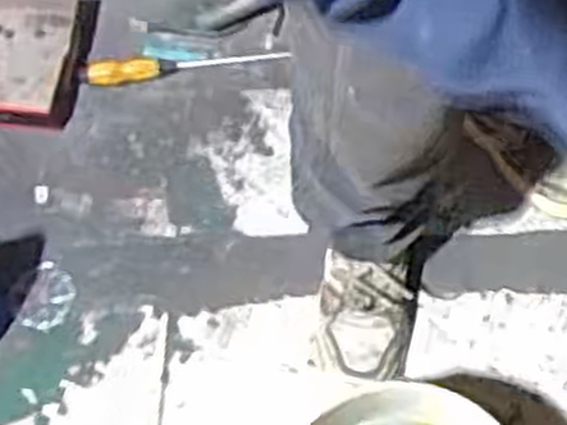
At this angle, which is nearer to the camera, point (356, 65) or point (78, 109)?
point (356, 65)

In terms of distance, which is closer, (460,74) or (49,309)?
(460,74)

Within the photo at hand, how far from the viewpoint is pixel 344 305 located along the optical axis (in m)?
1.254

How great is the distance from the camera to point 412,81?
777 mm

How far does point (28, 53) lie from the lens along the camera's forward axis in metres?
1.522

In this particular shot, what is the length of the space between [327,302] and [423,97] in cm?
53.1

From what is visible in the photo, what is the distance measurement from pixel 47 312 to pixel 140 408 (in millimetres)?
189

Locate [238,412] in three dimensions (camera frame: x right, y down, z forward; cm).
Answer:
(-5.5, 25.5, 129.6)

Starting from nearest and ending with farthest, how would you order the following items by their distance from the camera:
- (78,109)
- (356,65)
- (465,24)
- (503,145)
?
(465,24), (356,65), (503,145), (78,109)

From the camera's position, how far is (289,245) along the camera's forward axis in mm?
1368

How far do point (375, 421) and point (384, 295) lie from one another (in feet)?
0.560

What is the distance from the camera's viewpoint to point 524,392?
4.103 ft

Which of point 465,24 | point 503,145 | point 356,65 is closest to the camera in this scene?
point 465,24

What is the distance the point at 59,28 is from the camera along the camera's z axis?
152.7 centimetres

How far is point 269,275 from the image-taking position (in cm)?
135.8

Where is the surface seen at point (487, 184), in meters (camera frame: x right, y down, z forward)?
(0.288, -0.039, 1.368)

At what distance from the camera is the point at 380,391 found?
3.827 ft

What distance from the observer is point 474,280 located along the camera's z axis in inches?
51.76

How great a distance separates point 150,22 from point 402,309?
1.943 ft

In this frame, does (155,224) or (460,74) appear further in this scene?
(155,224)

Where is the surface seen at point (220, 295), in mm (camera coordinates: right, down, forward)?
(-83, 111, 1361)

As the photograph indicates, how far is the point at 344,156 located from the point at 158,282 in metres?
0.615

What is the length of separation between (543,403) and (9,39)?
3.131 ft
